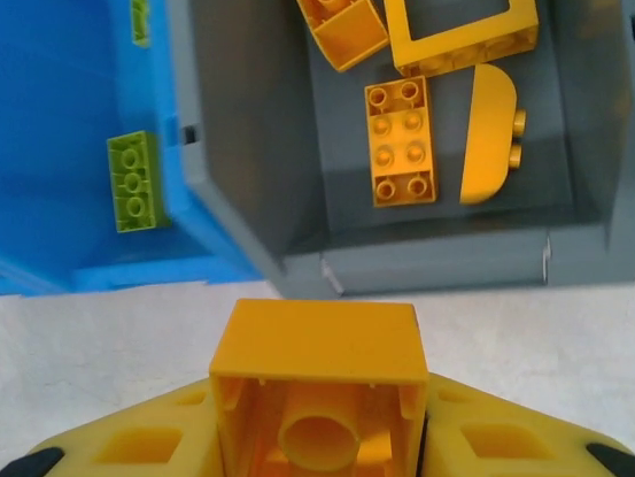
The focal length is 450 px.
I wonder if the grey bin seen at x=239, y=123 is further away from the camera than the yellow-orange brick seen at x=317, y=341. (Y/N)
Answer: Y
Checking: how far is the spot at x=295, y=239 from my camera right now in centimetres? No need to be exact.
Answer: ~23 centimeters
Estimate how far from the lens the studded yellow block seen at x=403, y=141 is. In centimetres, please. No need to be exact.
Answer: ~23 centimeters
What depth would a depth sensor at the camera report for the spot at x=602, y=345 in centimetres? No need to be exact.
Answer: ~22 centimeters
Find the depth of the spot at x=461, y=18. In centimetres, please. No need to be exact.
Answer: ~23 centimeters
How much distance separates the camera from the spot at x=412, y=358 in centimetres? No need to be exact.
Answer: ~7 centimeters
